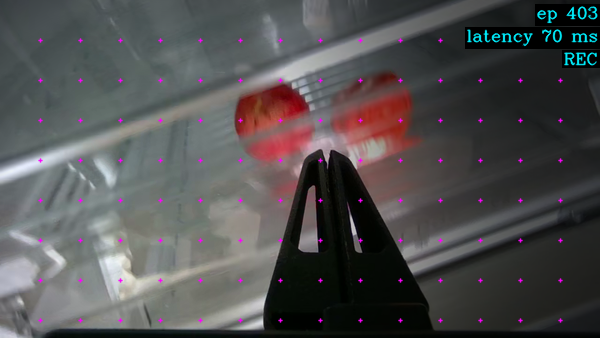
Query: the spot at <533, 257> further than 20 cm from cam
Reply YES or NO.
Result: YES
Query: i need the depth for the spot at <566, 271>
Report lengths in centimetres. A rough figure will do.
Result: About 24 cm
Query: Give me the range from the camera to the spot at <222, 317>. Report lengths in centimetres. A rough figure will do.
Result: About 25 cm
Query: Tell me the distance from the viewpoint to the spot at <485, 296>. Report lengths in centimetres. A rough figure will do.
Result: About 25 cm
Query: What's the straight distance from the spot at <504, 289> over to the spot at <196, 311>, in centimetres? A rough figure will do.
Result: About 25 cm
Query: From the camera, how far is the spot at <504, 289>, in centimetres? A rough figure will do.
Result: About 25 cm
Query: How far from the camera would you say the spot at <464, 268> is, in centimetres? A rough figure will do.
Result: About 27 cm
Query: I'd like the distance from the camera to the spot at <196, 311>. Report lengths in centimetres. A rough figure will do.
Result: About 25 cm
